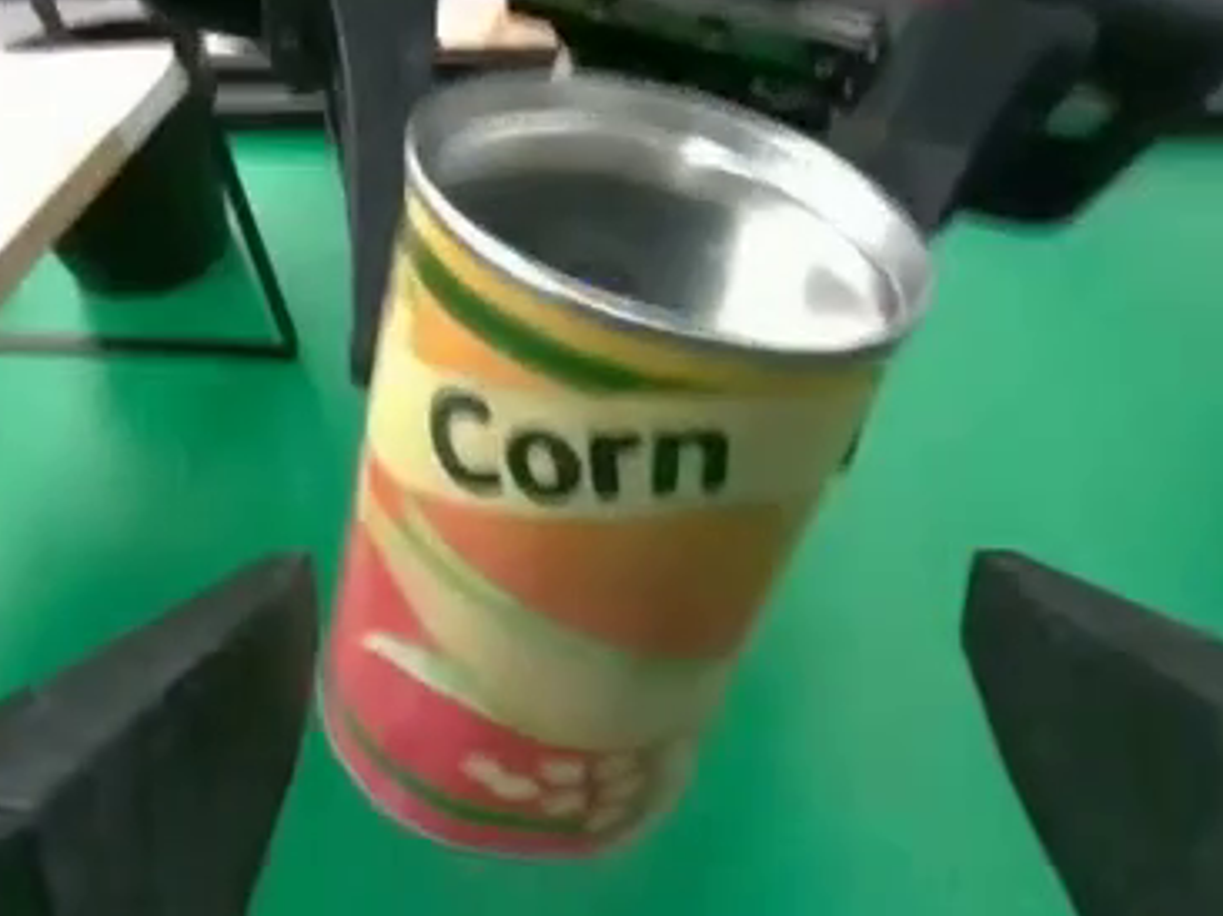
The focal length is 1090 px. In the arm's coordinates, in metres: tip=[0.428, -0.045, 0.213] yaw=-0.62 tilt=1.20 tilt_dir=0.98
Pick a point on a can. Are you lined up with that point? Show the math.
Can: at (659, 275)
Spot straight below the gripper: (647, 596)
Error right in the picture ≈ 0.004 m
Error up in the picture ≈ 0.026 m
Picture right, in the arm's axes = (cos(yaw), sin(yaw)) = (cos(-0.62), sin(-0.62)) = (0.814, -0.581)
Picture up, in the arm's axes = (-sin(yaw), cos(yaw)) = (0.581, 0.814)
Move = error right × picture right + error up × picture up = 0.004 × (0.814, -0.581) + 0.026 × (0.581, 0.814) = (0.018, 0.019) m
New position = tip + move = (0.428, -0.045) + (0.018, 0.019) = (0.446, -0.026) m
Distance to move = √(0.018² + 0.019²) = 0.026 m
Lined up (within 0.02 m)? 0.026 ≥ 0.02, so no
